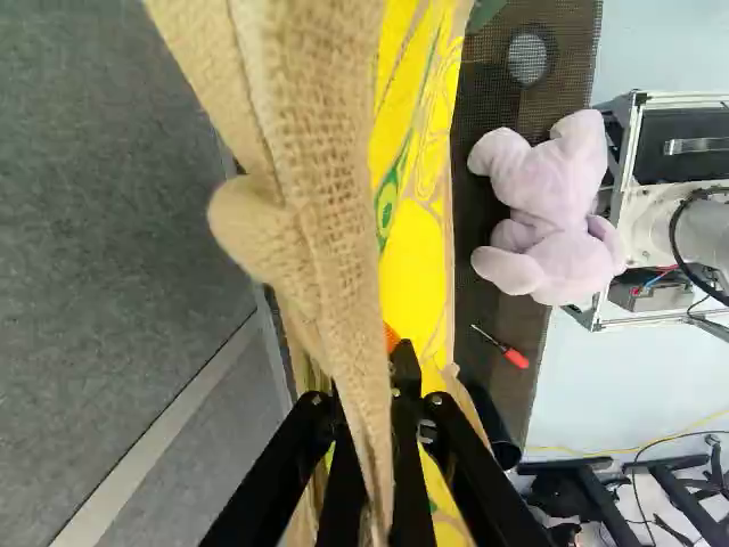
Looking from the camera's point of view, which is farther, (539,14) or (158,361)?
(539,14)

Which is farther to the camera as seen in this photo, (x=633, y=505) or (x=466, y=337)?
(x=633, y=505)

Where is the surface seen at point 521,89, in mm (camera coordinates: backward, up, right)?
(-446, 327, 246)

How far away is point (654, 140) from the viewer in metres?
0.564

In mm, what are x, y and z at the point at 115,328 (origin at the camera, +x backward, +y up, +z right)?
(-276, -45, -267)

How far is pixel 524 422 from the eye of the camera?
0.710 metres

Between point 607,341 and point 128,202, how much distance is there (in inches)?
71.93

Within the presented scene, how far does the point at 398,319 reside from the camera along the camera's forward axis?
287 millimetres

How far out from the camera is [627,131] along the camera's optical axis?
1.785ft

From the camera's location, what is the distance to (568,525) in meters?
1.763

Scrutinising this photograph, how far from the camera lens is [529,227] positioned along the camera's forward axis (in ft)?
1.424

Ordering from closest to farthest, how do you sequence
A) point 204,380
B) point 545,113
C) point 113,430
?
point 113,430, point 204,380, point 545,113

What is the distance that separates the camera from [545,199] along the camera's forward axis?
0.391 meters

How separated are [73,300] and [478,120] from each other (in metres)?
0.587

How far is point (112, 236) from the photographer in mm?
276

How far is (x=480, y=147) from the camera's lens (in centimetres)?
44.0

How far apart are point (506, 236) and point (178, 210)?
50.5cm

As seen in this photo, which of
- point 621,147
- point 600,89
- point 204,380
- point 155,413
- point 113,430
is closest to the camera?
point 113,430

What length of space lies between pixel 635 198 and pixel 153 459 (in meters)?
0.949

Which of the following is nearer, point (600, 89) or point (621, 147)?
point (621, 147)

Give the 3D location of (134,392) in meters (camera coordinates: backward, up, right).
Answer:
(-0.293, -0.118, -0.262)

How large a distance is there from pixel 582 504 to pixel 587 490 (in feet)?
0.269

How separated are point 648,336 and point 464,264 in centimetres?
144.5
